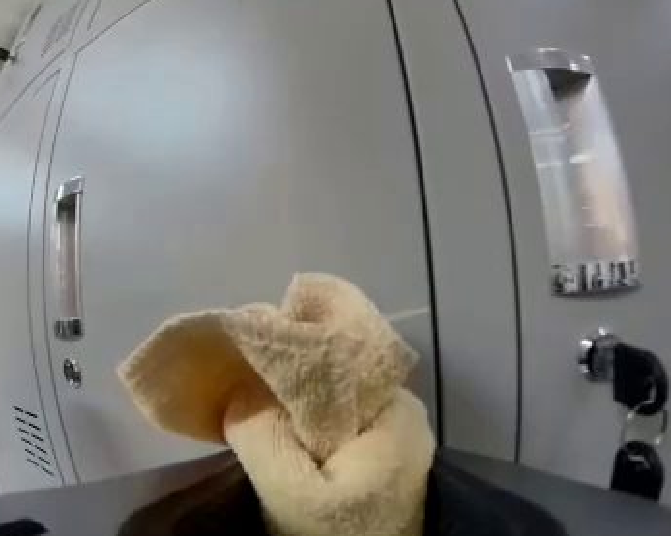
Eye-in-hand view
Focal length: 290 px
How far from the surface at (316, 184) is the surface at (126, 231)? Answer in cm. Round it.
The distance is about 11 cm.

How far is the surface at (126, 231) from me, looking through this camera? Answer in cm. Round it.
Around 14 cm.

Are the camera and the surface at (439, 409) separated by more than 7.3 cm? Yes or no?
yes

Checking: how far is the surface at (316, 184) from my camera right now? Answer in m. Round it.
Depth: 0.12 m.

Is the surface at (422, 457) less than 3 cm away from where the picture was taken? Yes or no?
no

